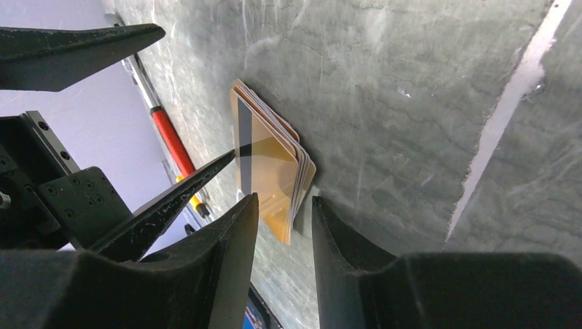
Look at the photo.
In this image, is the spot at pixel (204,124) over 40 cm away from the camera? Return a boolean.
False
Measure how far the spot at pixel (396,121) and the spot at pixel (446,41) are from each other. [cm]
Roughly 2.7 cm.
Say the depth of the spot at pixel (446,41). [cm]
Roughly 6.7 cm.
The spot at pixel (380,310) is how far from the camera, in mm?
Roughly 40 mm.
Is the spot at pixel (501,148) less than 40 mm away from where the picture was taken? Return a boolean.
False
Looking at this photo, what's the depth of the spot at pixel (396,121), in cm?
Roughly 8.9 cm.
